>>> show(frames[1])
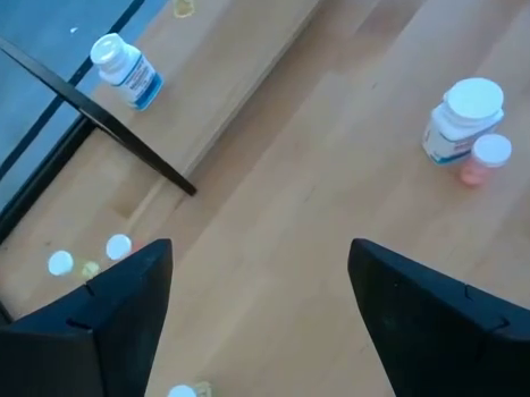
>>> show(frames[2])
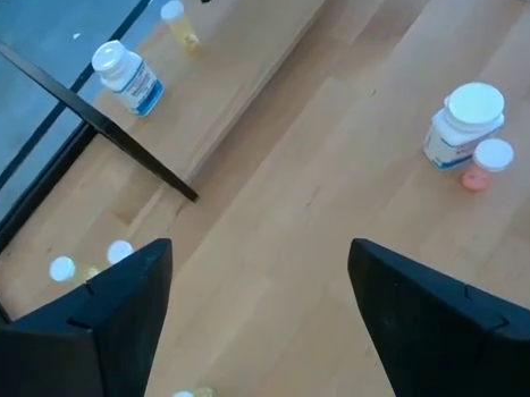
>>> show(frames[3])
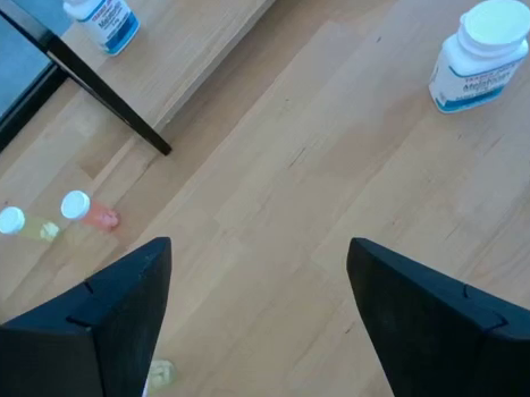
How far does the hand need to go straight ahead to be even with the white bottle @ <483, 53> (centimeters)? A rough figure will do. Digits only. 18
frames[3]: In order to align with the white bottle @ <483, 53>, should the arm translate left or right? right
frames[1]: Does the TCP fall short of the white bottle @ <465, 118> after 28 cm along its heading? nope
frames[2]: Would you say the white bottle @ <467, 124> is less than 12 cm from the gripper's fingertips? nope
